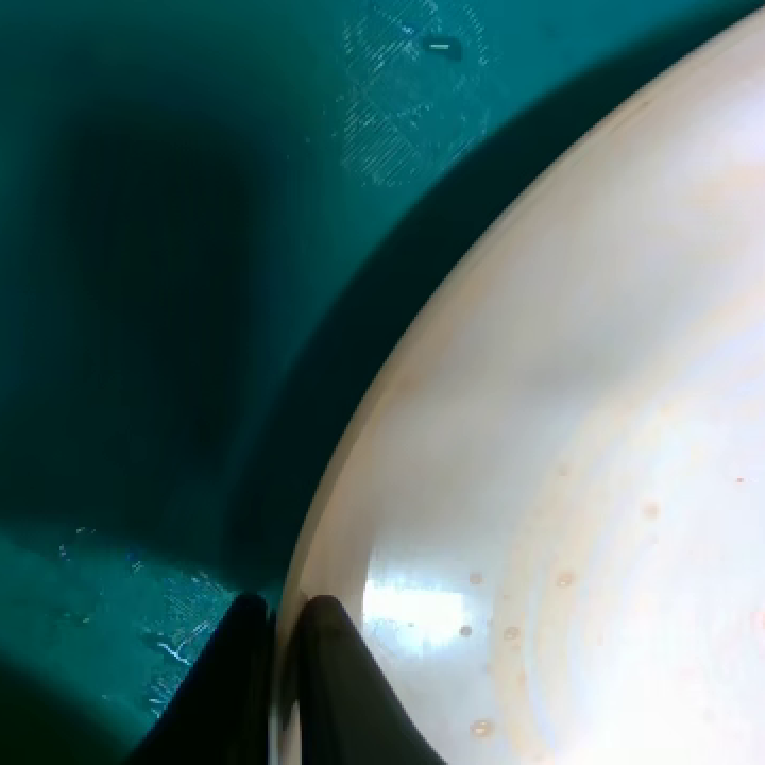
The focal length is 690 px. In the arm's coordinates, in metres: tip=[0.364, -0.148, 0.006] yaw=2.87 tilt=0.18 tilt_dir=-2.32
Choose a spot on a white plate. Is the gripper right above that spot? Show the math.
White plate: at (666, 426)
Spot straight below the gripper: (274, 592)
Gap right in the picture ≈ 0.056 m
Gap up in the picture ≈ 0.026 m
Picture right, in the arm's axes = (cos(yaw), sin(yaw)) = (cos(2.87), sin(2.87)) = (-0.963, 0.268)
Picture up, in the arm's axes = (-sin(yaw), cos(yaw)) = (-0.268, -0.963)
Move = gap right × picture right + gap up × picture up = 0.056 × (-0.963, 0.268) + 0.026 × (-0.268, -0.963) = (-0.061, -0.010) m
Target = tip + move = (0.364, -0.148) + (-0.061, -0.010) = (0.303, -0.158) m
Length of the move = √((-0.061)² + (-0.010)²) = 0.062 m
Lined up (within 0.02 m)? 0.062 ≥ 0.02, so no
